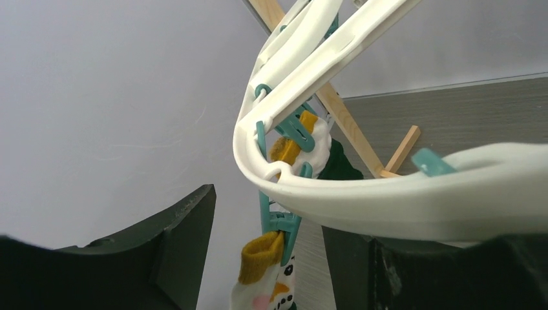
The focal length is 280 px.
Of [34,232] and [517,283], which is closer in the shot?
[517,283]

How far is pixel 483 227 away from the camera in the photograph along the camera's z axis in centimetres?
6.7

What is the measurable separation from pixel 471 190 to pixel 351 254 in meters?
0.040

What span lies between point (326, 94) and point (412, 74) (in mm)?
354

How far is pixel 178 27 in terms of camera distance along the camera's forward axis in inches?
22.37

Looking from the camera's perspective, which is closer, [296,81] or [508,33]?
[296,81]

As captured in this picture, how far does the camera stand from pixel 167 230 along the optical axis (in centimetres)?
8.5

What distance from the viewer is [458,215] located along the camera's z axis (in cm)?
6.8

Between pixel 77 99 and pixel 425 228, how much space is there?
0.548 metres

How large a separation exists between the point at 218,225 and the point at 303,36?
0.541m

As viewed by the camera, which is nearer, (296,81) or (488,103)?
(296,81)

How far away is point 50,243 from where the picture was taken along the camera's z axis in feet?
1.473

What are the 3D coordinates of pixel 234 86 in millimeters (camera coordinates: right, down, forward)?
(-85, -170, 665)

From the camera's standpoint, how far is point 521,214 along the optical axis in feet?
0.205

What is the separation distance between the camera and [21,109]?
0.421 meters

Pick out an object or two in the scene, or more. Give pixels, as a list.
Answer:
- teal clip [285, 226]
- mustard cuff [262, 248]

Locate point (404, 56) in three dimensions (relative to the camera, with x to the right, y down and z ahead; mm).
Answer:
(305, -232, 631)

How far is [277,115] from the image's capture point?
0.470 feet
